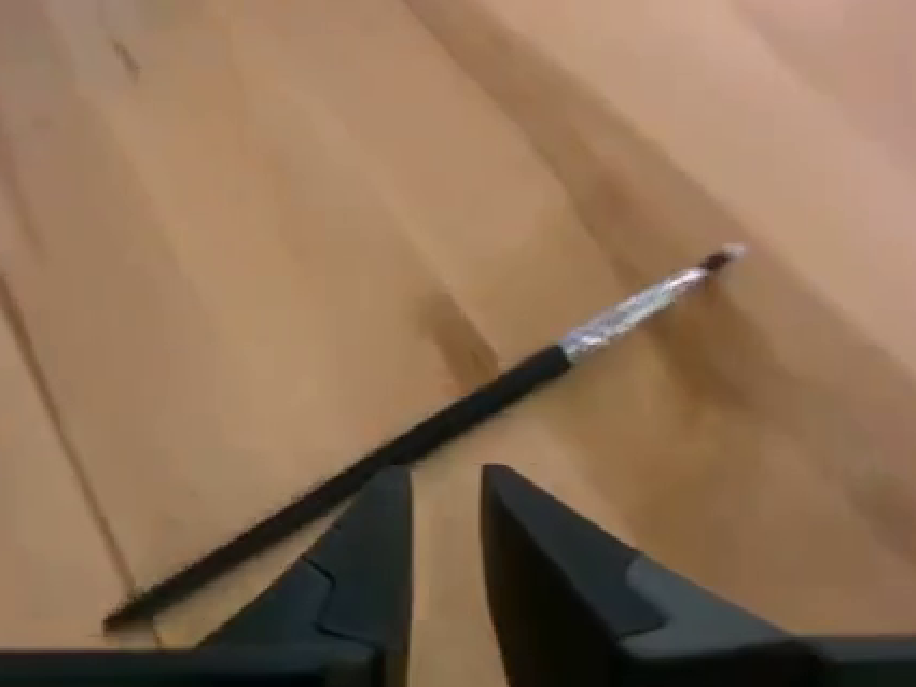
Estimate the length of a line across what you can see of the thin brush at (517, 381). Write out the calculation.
Real span ≈ 14.8 cm
Opposite edges: (106, 630), (742, 246)
Span in the image = √((742 − 106)² + (630 − 246)²) = 743 px
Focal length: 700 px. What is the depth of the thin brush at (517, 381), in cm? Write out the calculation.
Depth = focal length × real span ÷ span in the image = 700 × 14.8 ÷ 743 = 13.9 cm
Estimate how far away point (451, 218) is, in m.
0.152
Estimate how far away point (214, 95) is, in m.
0.172
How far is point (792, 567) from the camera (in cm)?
12.1
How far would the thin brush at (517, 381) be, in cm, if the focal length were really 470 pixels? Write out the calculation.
Depth = focal length × real span ÷ span in the image = 470 × 14.8 ÷ 743 = 9.4 cm
